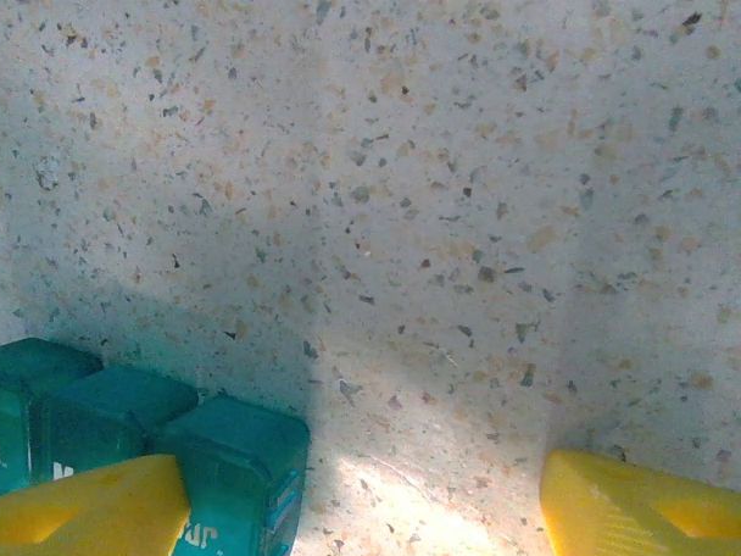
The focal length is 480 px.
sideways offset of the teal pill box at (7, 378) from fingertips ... Left by 7.6 centimetres.
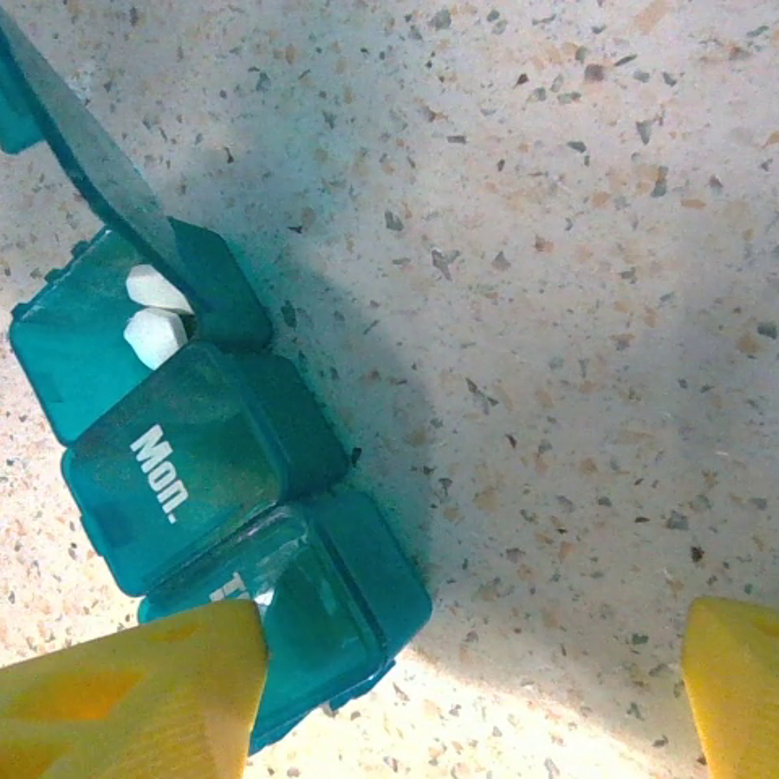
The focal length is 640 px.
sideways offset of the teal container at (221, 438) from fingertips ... Left by 3.9 centimetres.
